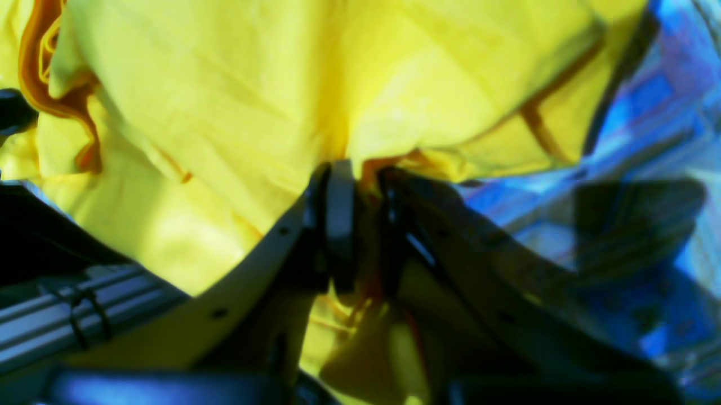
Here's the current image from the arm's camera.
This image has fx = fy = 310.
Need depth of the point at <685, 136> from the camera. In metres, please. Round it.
0.08 metres.
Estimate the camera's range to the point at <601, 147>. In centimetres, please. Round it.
9 centimetres.
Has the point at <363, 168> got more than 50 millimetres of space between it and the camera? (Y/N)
Y.
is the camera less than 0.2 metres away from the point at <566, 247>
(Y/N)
Y.
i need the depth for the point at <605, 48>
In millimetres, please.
83 millimetres.
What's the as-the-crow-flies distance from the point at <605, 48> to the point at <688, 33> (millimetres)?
17 millimetres.
